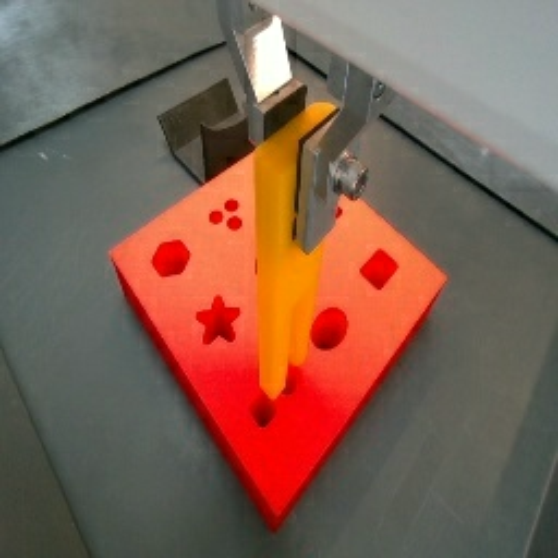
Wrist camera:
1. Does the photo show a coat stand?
No
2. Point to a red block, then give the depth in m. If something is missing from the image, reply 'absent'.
x=192, y=375, 0.263 metres
